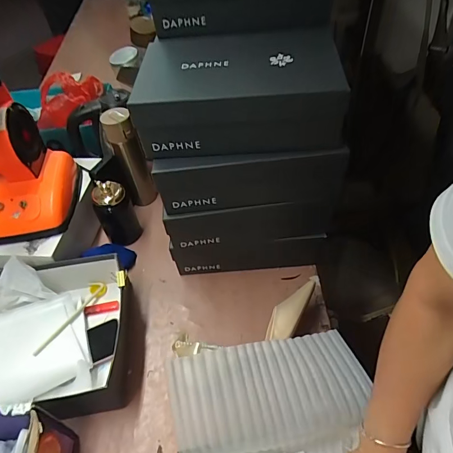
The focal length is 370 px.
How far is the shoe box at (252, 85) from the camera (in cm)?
59.2
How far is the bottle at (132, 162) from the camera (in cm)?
85.3
